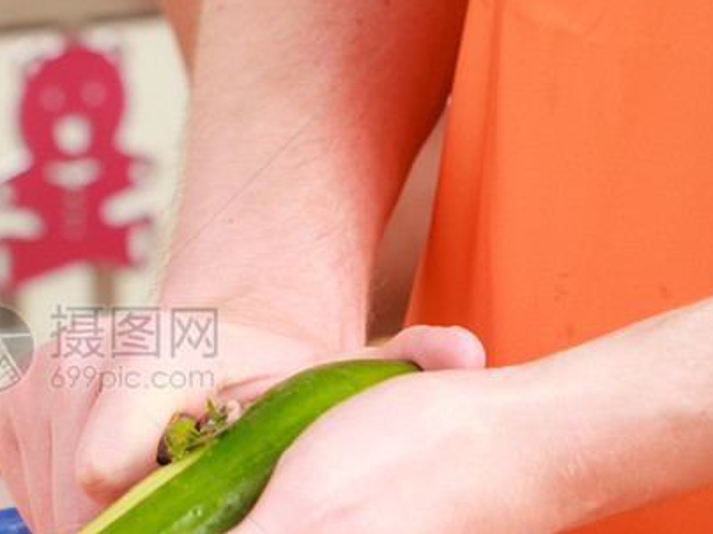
- how wide would u say the pink bear figure at 69,167 is
- 0.09 meters
- In this picture, how far from the camera is the pink bear figure at 69,167?
- 1.62 meters
- How far does the pink bear figure at 69,167 extend at its longest?
- 0.15 meters
